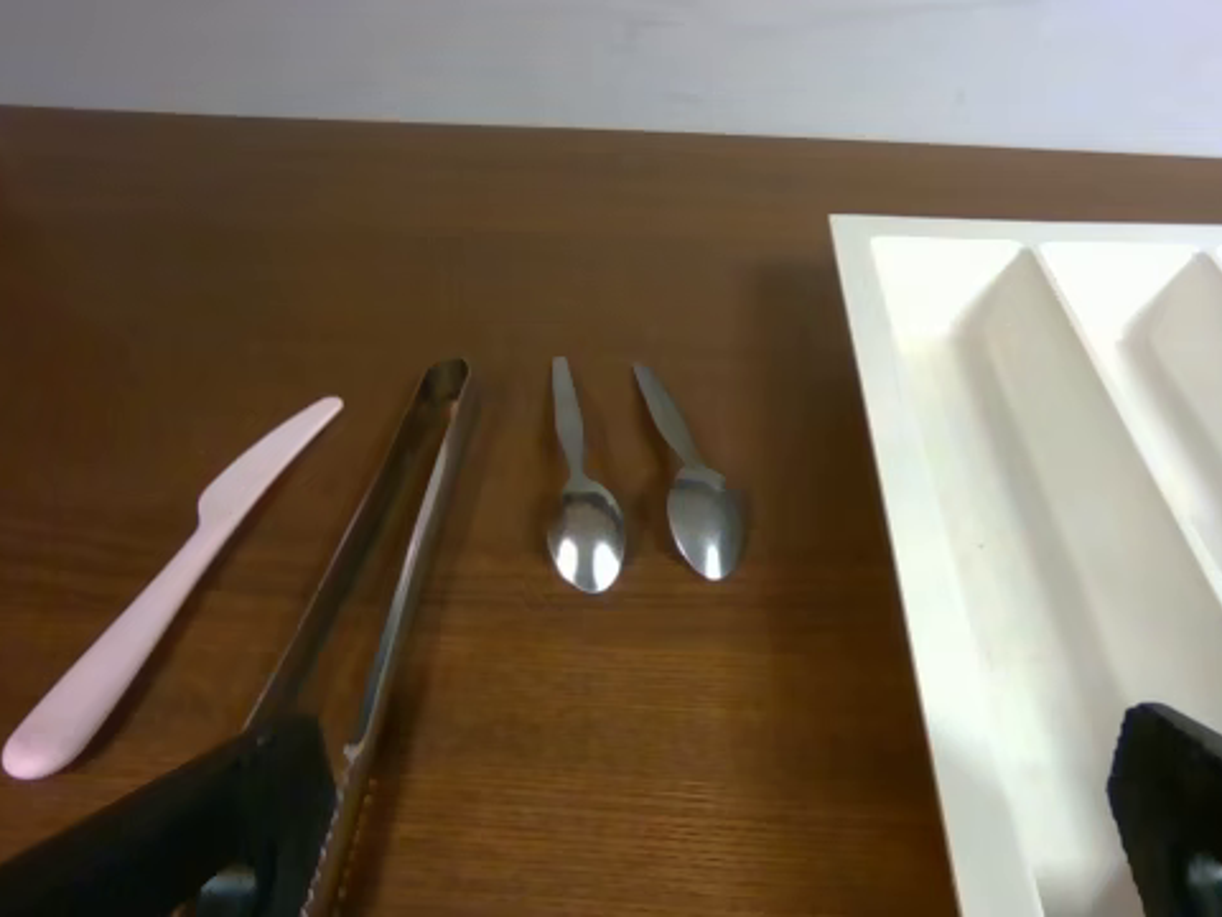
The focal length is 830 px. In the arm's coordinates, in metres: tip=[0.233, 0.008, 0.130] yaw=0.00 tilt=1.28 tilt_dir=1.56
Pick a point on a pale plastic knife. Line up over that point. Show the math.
Pale plastic knife: pixel (67, 717)
Spot straight below the gripper: below the picture
Gap right in the picture ≈ -0.190 m
Gap up in the picture ≈ 0.078 m
Picture right, in the arm's axes = (cos(yaw), sin(yaw)) = (cos(0.00), sin(0.00)) = (1.000, 0.000)
Picture up, in the arm's axes = (-sin(yaw), cos(yaw)) = (0.000, 1.000)
Move = gap right * picture right + gap up * picture up = -0.190 * (1.000, 0.000) + 0.078 * (0.000, 1.000) = (-0.190, 0.078) m
Target = tip + move = (0.233, 0.008) + (-0.190, 0.078) = (0.043, 0.086) m
Length of the move = sqrt((-0.190)^2 + 0.078^2) = 0.205 m
Lined up before the move (within 0.02 m)? 0.205 >= 0.02, so no
